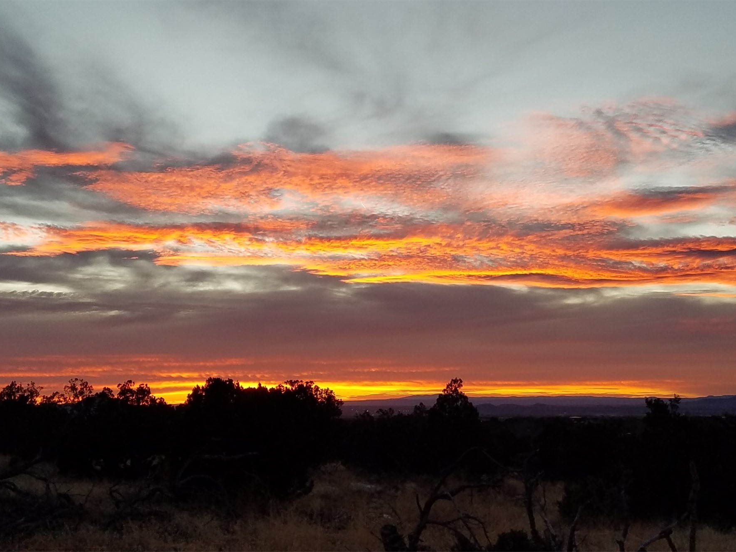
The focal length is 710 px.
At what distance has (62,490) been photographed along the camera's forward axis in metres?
21.5

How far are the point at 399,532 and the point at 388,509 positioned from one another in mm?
4031

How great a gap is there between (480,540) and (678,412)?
12.4 meters

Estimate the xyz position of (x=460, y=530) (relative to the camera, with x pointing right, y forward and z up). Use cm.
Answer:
(228, 1726, -627)

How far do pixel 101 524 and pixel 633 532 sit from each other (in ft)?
43.4

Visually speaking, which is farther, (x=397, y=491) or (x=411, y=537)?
(x=397, y=491)

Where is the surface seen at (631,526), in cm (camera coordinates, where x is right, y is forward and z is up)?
(742, 1955, -705)

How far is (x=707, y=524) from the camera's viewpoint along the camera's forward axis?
65.9 feet

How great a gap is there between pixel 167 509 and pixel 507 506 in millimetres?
10467

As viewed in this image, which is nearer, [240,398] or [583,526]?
[583,526]

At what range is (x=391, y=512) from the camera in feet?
68.0

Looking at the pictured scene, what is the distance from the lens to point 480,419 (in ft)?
121

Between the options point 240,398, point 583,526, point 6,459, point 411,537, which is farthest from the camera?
point 6,459

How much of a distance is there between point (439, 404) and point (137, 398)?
1454cm

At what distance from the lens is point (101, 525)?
16.3 metres

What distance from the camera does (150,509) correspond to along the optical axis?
17.3 meters

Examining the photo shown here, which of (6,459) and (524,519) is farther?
(6,459)

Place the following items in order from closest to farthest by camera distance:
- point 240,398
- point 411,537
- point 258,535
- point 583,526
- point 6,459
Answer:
point 411,537 → point 258,535 → point 583,526 → point 240,398 → point 6,459

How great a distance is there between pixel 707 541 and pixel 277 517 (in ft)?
35.5

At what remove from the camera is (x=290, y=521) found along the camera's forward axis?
1787 centimetres

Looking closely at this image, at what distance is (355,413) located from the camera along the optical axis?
175ft

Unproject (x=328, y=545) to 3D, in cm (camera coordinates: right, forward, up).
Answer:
(-85, 1552, -592)

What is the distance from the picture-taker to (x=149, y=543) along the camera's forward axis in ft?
49.6
